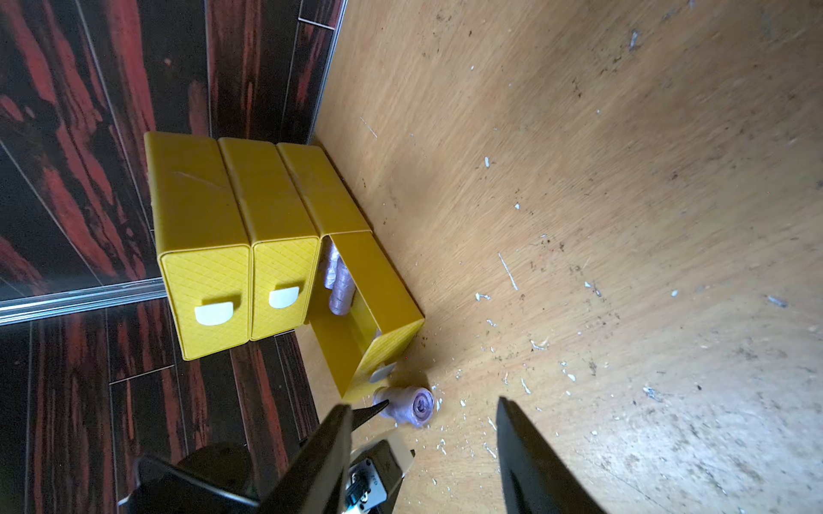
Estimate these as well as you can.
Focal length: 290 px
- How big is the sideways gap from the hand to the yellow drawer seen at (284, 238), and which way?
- Left by 6 in.
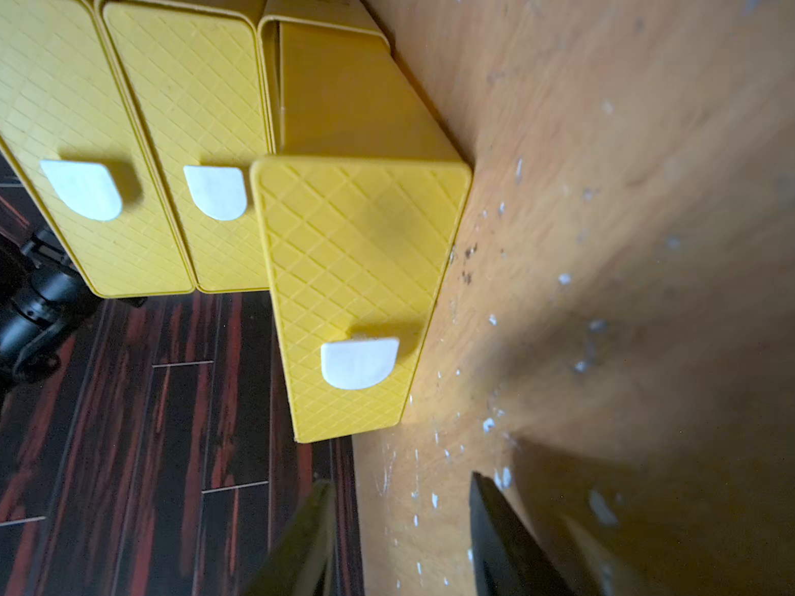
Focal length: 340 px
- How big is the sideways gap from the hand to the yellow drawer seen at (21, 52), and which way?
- Left by 7 in.
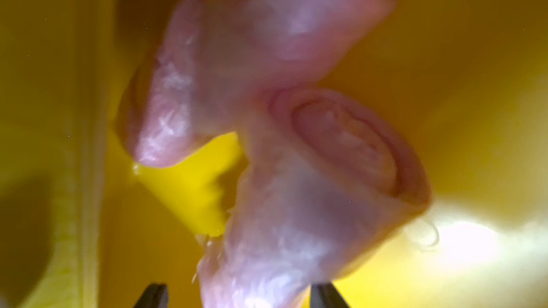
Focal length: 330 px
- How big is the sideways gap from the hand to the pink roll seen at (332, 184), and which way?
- Right by 1 in.
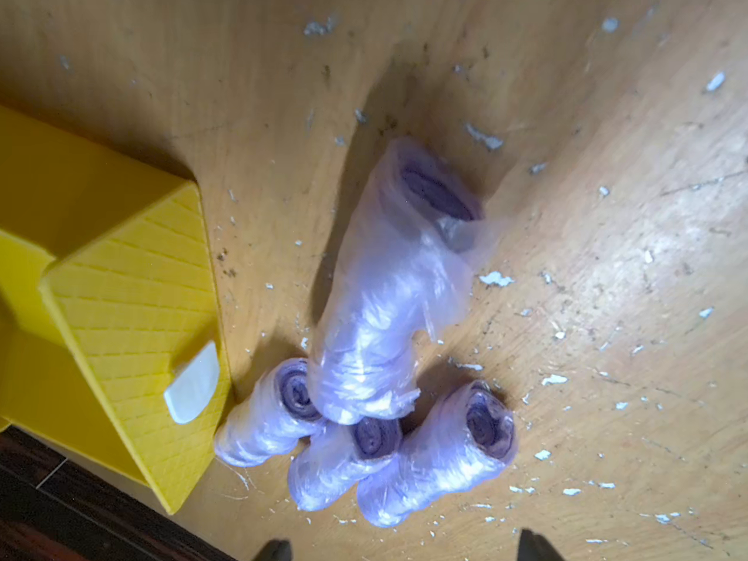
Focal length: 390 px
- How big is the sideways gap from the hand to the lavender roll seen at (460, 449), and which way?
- Right by 1 in.
